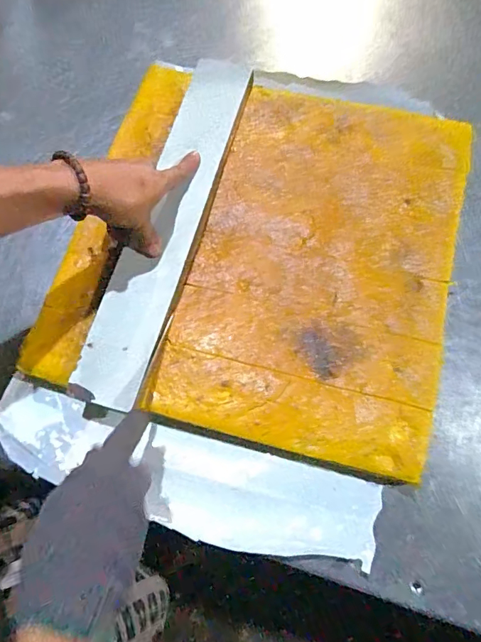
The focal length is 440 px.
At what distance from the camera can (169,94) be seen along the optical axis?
1.830 ft

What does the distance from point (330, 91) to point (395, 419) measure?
416mm

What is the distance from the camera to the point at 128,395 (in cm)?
43.5

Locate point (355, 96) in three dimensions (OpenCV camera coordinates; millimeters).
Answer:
(148, -289, 559)

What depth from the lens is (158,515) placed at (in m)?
0.43

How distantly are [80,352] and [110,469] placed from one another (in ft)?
0.41

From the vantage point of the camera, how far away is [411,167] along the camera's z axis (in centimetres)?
52.3

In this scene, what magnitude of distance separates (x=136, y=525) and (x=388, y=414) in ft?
0.90

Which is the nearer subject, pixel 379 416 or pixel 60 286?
pixel 379 416

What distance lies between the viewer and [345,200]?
20.50 inches

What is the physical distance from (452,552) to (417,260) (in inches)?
12.09

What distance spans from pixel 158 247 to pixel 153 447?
0.701ft

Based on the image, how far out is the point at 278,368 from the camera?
0.46 m

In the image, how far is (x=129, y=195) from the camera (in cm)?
39.8

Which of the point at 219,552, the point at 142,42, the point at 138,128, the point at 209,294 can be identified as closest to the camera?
the point at 219,552

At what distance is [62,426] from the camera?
0.47 metres

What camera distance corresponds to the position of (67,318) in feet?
1.60

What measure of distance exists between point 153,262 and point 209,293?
7.0 centimetres

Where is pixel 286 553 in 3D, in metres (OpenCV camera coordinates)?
(0.044, 0.223, 0.419)

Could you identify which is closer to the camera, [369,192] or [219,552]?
[219,552]

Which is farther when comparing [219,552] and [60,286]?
[60,286]

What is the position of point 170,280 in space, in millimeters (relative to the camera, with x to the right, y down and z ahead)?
(-74, -44, 466)

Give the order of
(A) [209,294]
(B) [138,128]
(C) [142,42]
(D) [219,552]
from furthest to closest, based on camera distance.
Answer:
(C) [142,42] > (B) [138,128] > (A) [209,294] > (D) [219,552]
